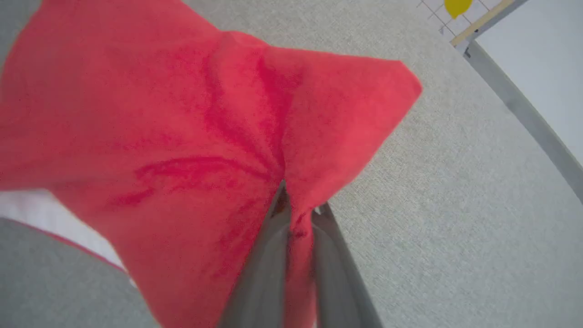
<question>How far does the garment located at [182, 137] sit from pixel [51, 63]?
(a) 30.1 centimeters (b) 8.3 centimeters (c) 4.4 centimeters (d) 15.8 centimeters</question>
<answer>(b) 8.3 centimeters</answer>
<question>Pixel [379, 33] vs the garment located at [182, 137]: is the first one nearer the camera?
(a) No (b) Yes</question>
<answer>(a) No</answer>
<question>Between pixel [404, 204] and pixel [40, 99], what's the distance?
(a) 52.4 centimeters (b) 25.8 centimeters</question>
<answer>(b) 25.8 centimeters</answer>
